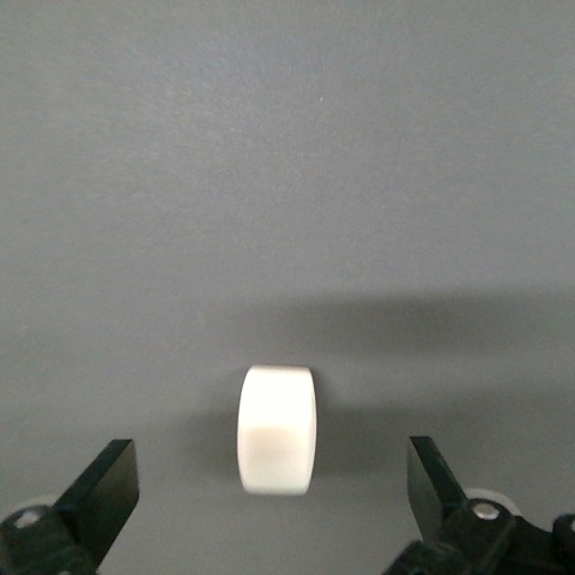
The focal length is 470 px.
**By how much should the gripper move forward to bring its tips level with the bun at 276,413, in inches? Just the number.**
2.1

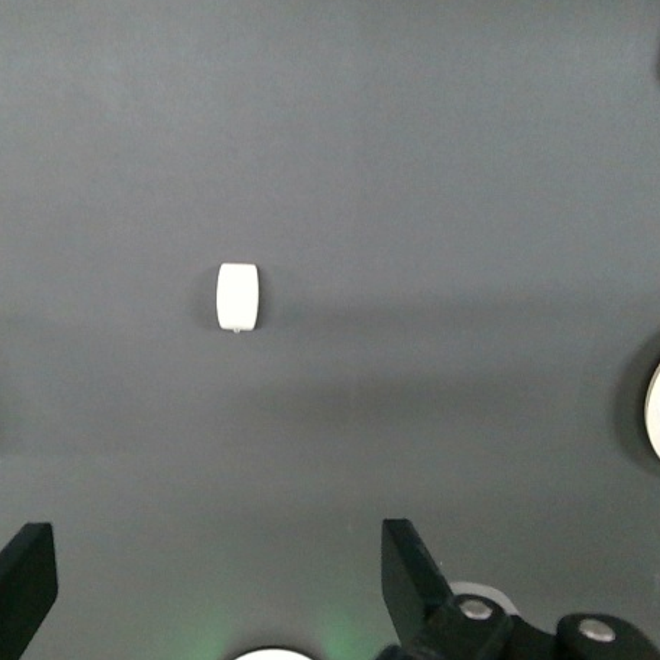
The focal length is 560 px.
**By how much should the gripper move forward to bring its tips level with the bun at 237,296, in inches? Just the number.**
14.0

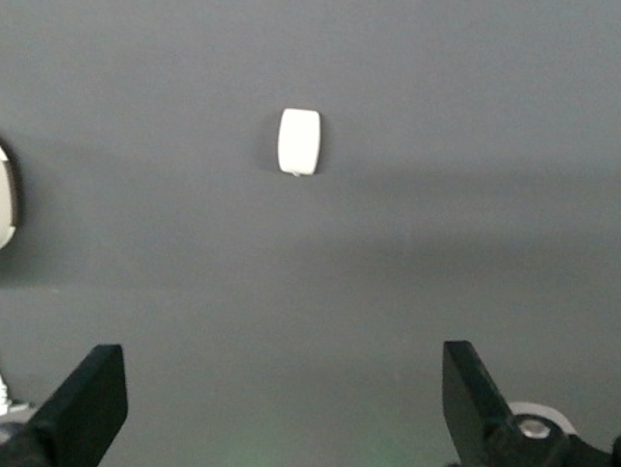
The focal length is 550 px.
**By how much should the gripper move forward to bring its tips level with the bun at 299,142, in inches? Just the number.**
14.1

